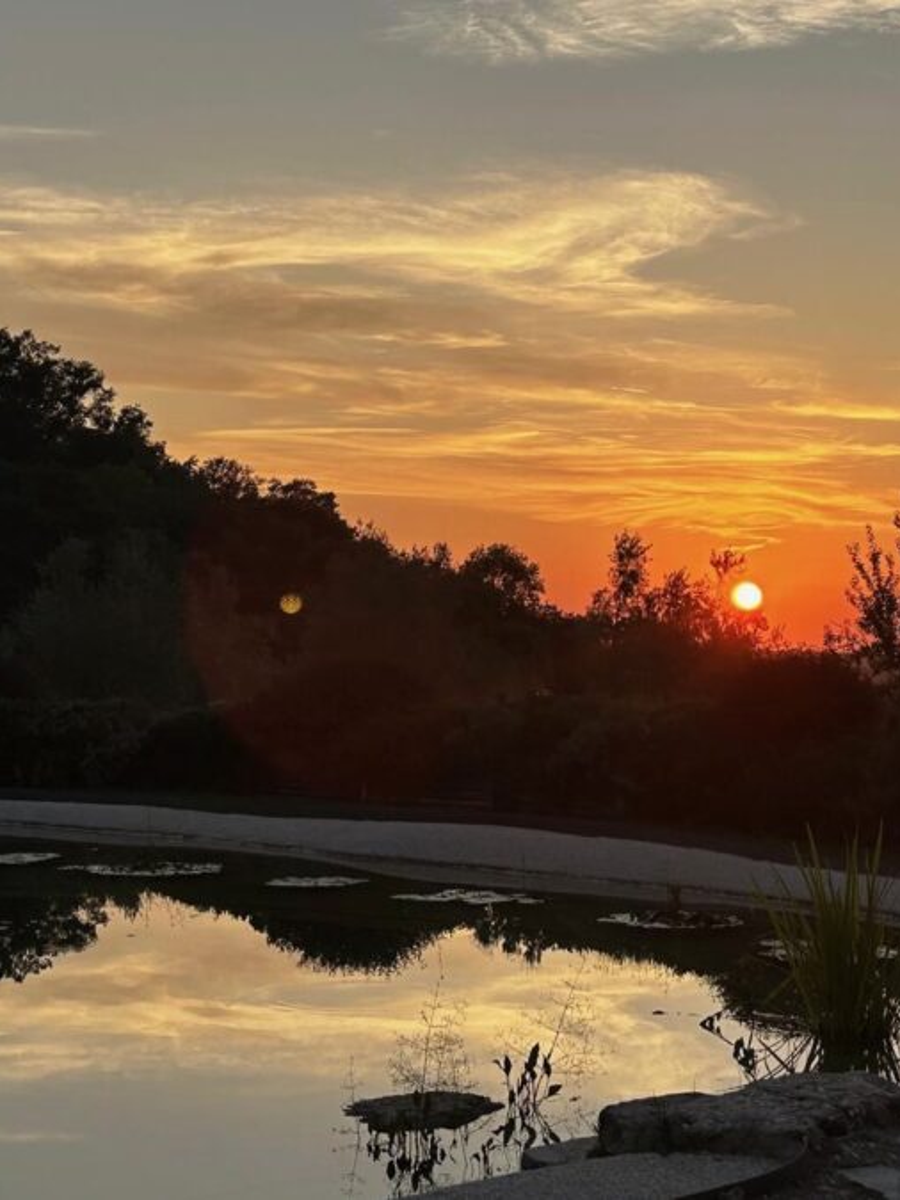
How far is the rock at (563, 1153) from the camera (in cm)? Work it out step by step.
Endpoints: (519, 1160), (598, 1145)
Physical size ≈ 30.7 cm
Apparent size = √((598 − 519)² + (1160 − 1145)²) = 80 px
Focal length ≈ 1830 px
Distance = focal length × physical size / apparent size = 1830 × 30.7 / 80 = 702.3 cm
